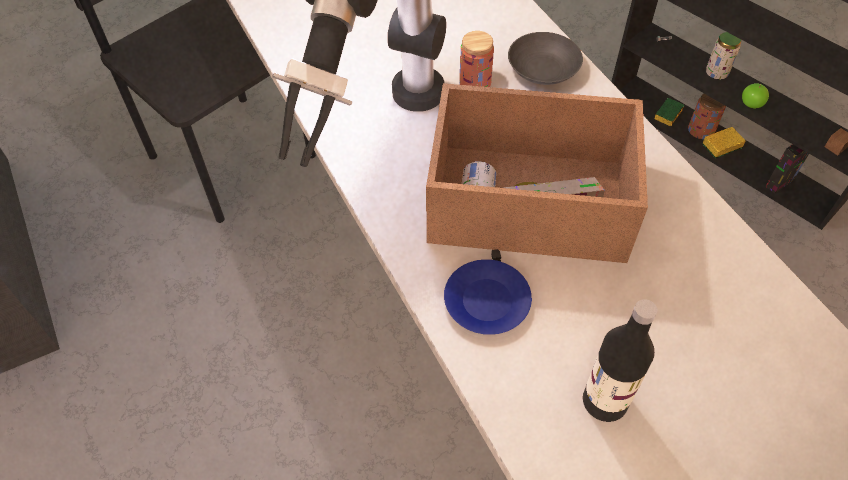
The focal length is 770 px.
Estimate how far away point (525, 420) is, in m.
1.27
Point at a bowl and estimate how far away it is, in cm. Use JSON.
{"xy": [545, 57], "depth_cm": 177.7}
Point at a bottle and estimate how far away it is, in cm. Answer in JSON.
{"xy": [621, 365], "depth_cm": 111.6}
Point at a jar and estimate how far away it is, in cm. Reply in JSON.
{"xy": [476, 59], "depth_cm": 163.0}
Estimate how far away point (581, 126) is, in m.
1.52
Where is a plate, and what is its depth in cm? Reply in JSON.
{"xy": [487, 297], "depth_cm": 140.5}
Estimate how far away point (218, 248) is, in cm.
239.2
